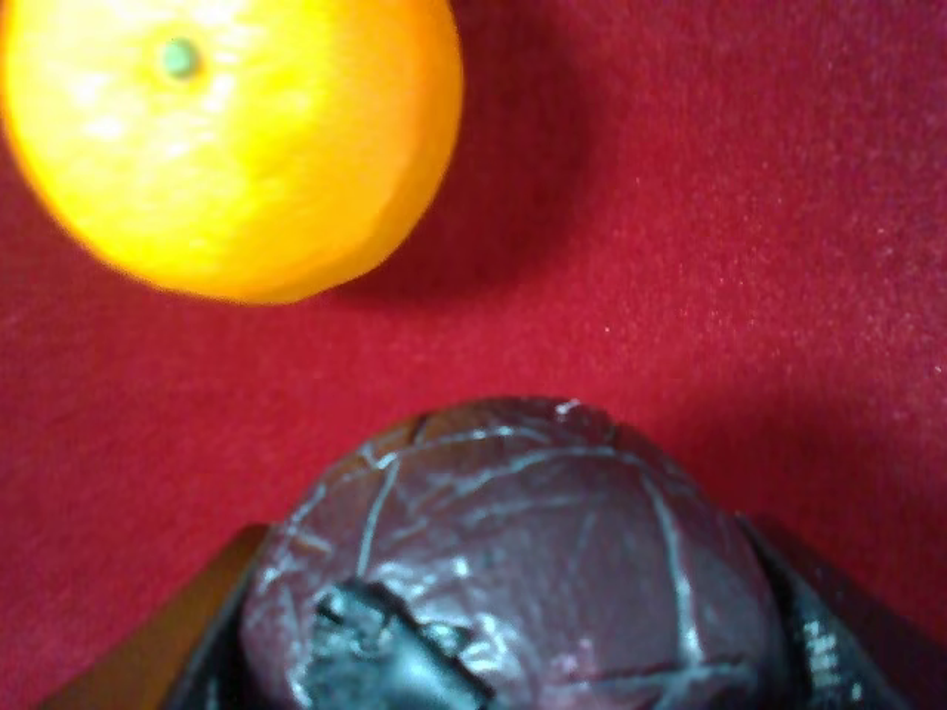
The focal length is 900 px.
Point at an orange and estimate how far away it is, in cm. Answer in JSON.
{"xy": [230, 141], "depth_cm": 13.1}
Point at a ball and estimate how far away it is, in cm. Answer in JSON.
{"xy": [518, 562], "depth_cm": 7.8}
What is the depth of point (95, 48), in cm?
13.1
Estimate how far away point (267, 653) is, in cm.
8.3
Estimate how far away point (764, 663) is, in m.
0.082
